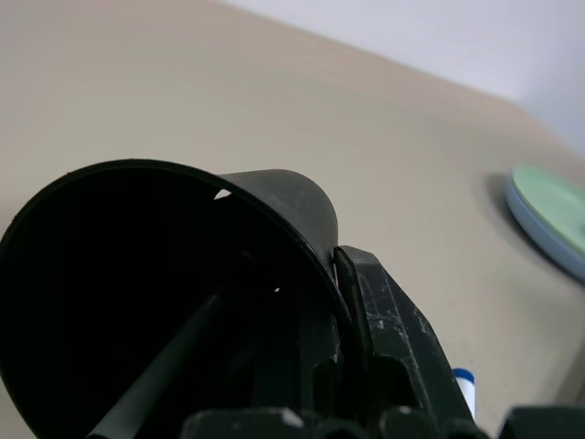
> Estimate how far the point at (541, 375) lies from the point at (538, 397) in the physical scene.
0.019 meters
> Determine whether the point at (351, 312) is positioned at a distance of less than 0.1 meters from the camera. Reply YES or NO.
YES
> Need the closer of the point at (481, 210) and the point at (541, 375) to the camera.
The point at (541, 375)
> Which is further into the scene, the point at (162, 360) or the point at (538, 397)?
The point at (538, 397)
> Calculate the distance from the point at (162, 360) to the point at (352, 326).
0.038 meters
